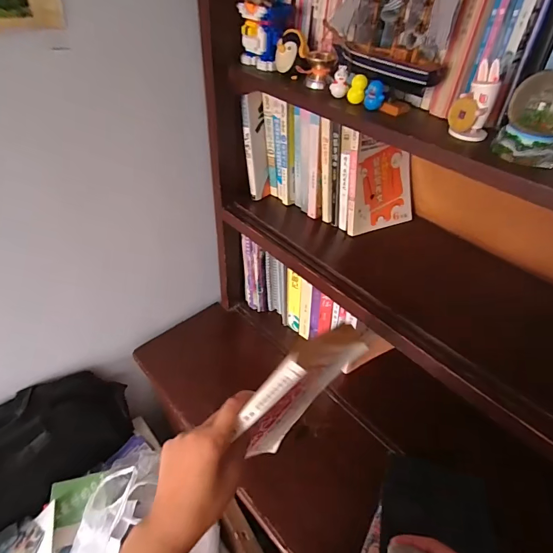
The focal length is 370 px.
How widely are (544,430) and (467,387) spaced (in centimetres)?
9.2

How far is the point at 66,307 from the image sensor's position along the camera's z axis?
86.7 centimetres

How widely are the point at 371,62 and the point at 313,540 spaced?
0.77 meters

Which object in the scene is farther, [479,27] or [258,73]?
[258,73]

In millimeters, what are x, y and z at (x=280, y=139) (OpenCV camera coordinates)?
(8, -260, 701)

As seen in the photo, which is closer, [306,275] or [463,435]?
[306,275]

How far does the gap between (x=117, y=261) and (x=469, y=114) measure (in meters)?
0.78

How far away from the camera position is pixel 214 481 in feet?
1.18

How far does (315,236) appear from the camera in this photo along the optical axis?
0.76 metres

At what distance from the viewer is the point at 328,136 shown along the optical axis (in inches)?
25.26

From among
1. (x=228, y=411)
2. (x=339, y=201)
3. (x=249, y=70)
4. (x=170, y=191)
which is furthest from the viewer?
(x=170, y=191)

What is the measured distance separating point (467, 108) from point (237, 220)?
1.391 ft

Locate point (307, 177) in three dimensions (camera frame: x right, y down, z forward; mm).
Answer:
(59, -189, 707)

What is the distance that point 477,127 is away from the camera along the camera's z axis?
424mm

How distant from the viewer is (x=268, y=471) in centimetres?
70.7

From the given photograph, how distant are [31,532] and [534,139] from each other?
1.07 meters

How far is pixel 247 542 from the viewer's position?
2.128 ft

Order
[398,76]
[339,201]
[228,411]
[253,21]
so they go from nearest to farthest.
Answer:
[228,411] → [398,76] → [253,21] → [339,201]

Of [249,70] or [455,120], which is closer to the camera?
[455,120]

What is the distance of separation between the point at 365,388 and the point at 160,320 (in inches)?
21.51

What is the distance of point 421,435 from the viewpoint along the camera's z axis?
766mm

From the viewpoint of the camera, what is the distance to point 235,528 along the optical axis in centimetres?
65.7

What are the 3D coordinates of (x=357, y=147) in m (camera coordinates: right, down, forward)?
(0.135, -0.217, 0.621)
